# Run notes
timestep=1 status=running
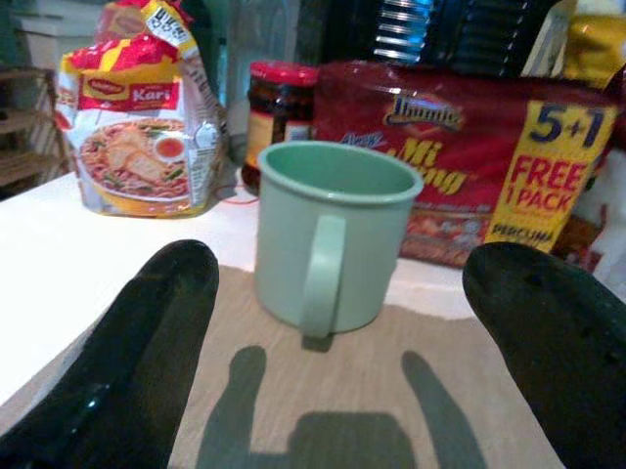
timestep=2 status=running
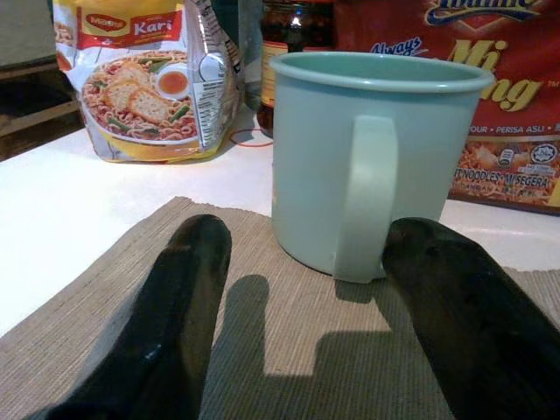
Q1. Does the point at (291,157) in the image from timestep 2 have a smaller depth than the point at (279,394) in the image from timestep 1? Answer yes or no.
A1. Yes

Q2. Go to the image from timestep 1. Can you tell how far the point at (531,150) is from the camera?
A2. Around 24 cm

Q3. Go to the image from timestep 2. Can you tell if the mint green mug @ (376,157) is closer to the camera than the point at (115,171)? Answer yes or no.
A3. Yes

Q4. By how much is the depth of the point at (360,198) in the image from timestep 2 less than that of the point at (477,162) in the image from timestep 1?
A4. 15 cm

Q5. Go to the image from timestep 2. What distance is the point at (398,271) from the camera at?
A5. Around 10 cm

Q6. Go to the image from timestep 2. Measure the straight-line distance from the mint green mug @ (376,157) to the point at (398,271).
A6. Around 3 cm

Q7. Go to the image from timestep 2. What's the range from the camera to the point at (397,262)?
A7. Around 10 cm

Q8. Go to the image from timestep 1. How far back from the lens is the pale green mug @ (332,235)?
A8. Around 17 cm

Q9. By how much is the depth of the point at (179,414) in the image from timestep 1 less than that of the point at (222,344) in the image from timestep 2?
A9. 4 cm

